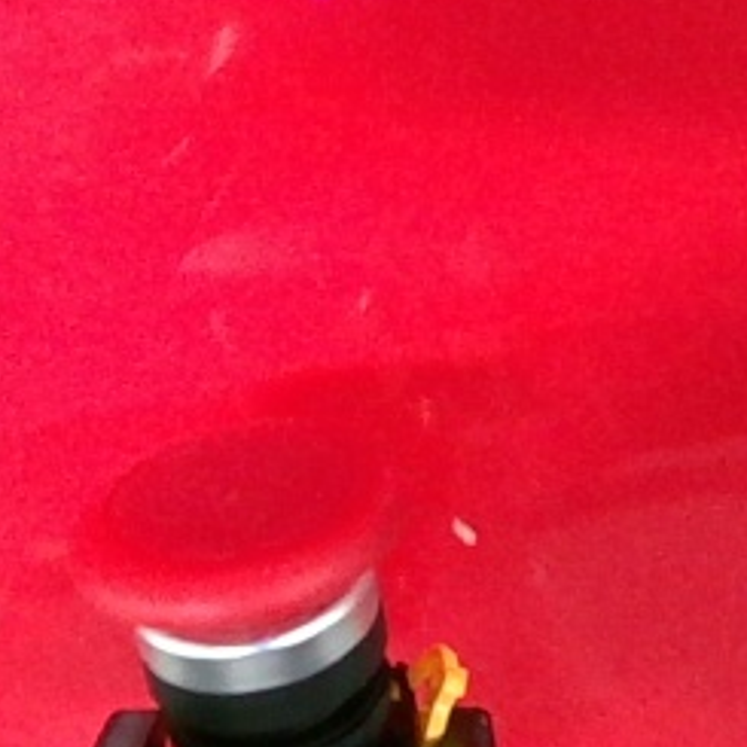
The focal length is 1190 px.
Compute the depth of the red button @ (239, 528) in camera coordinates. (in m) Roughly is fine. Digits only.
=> 0.13
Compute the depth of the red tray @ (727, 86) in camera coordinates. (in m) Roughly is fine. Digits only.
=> 0.15
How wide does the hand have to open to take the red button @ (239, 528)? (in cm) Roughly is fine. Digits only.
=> 4
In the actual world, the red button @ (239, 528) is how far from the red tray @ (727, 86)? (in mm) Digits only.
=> 86
